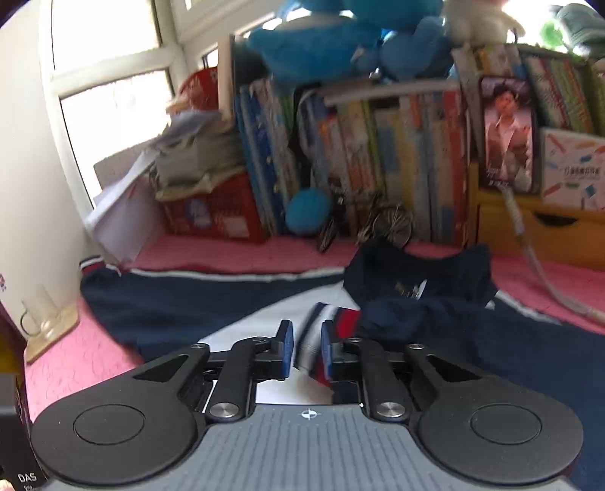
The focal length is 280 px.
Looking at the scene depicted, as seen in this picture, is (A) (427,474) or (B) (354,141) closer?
(A) (427,474)

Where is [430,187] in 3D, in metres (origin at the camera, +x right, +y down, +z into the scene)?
(0.181, -0.109, 0.385)

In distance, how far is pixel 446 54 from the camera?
290 millimetres

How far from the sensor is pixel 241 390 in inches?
2.66

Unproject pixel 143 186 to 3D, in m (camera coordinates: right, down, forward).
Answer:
(-0.449, -0.201, 0.655)

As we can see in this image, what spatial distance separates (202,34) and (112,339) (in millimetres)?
810

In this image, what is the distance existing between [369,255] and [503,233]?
7.41 inches

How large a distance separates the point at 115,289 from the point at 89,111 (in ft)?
1.621

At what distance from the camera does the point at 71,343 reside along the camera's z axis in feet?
1.231

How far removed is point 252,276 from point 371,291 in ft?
0.595

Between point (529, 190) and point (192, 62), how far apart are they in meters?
0.918

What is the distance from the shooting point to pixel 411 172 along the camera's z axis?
15.53 inches

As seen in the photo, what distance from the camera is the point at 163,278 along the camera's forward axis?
0.488 meters

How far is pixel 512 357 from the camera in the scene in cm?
17.5

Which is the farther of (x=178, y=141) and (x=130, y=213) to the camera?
(x=130, y=213)

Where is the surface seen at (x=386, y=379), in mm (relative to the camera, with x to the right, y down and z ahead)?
(22, 33, 72)

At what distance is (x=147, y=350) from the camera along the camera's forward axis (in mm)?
290

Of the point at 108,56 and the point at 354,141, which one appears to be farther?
the point at 108,56

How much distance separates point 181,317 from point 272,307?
0.422 ft

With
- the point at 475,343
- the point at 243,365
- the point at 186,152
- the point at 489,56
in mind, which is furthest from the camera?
the point at 186,152

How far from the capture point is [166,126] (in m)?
0.491

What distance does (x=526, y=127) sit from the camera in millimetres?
261

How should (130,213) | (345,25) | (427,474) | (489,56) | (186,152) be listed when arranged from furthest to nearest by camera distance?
(130,213), (186,152), (345,25), (489,56), (427,474)
